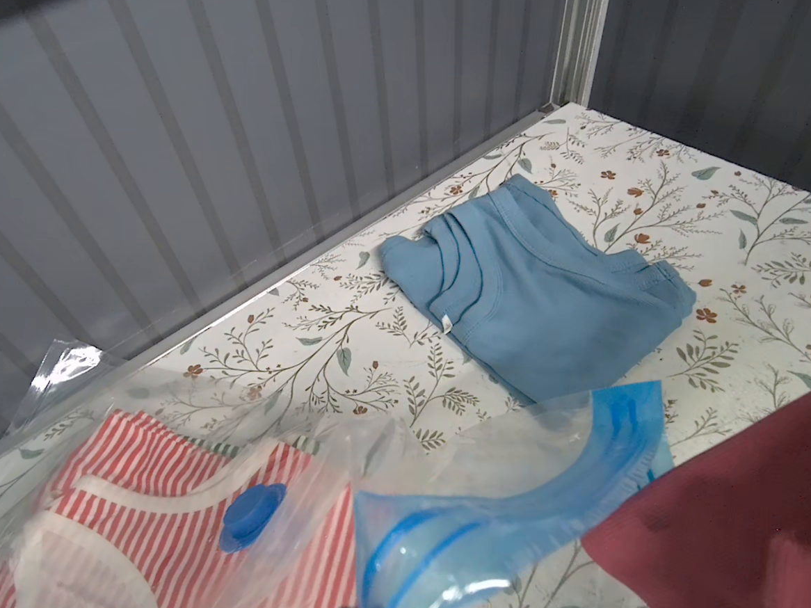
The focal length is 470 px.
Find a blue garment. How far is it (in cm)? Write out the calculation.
Position in the image: (556, 311)
Opposite edges: (455, 207), (633, 366)
Size in the image = √((633 − 455)² + (366 − 207)²) = 239 px
Physical size ≈ 22.9 cm
Depth = focal length × physical size ÷ size in the image = 470 × 22.9 ÷ 239 = 45.0 cm
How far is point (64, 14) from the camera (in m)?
0.34
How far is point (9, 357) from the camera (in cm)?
44.4
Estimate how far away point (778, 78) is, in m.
0.48
